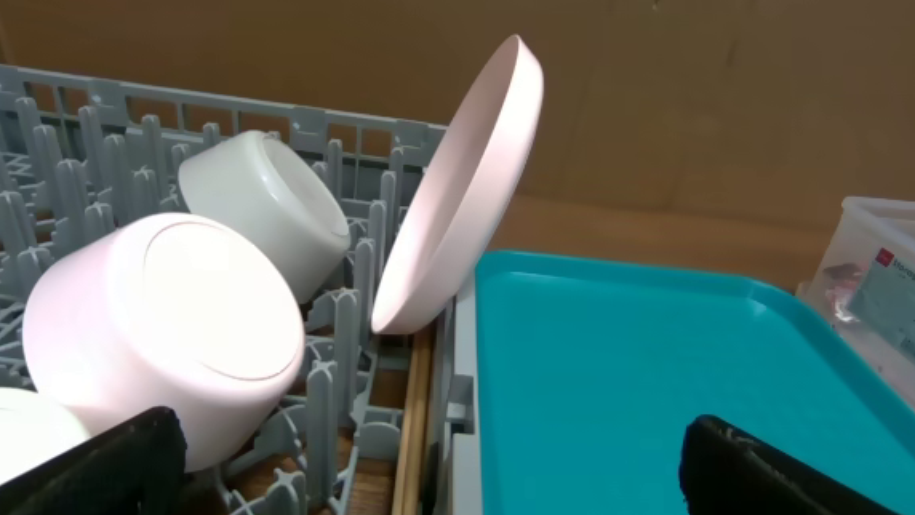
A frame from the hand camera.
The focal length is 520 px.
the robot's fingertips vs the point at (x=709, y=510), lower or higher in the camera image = higher
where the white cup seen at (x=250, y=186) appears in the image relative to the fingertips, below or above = above
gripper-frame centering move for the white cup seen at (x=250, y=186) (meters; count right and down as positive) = (-0.102, 0.021)
